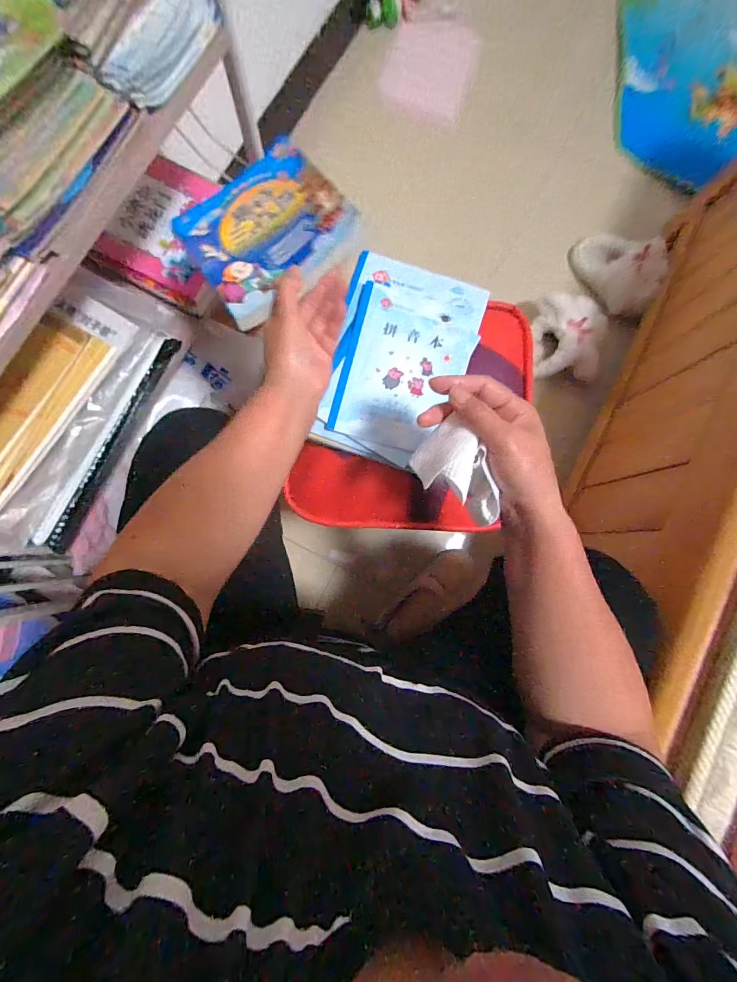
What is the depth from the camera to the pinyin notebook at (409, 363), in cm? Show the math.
Opposite edges: (411, 292), (336, 435)
Real span across the view: about 19.6 cm
Span in the image = sqrt((411 - 336)^2 + (435 - 292)^2) = 161 px
Focal length: about 390 px
Depth = focal length * real span / span in the image = 390 * 19.6 / 161 = 47.5 cm
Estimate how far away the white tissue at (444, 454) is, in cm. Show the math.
Opposite edges: (451, 417), (424, 490)
Real span across the view: about 6.5 cm
Span in the image = sqrt((451 - 424)^2 + (490 - 417)^2) = 78 px
Depth = focal length * real span / span in the image = 390 * 6.5 / 78 = 32.5 cm
